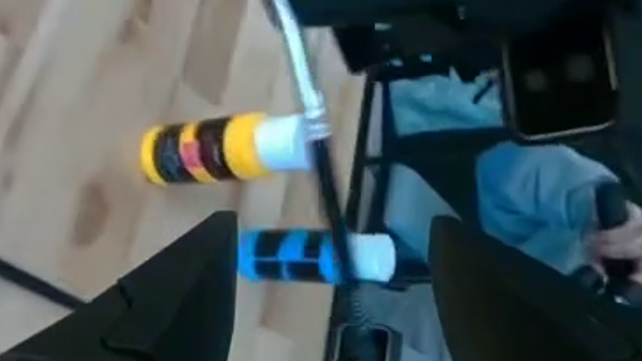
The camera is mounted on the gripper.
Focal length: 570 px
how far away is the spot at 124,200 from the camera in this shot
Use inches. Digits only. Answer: 11.9
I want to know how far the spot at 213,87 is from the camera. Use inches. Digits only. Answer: 14.6
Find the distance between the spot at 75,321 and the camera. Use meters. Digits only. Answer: 0.063
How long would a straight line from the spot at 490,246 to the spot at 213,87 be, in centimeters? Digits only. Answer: 30.5
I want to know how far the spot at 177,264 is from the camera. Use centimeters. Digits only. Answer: 7.9
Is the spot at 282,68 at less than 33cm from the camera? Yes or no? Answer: no
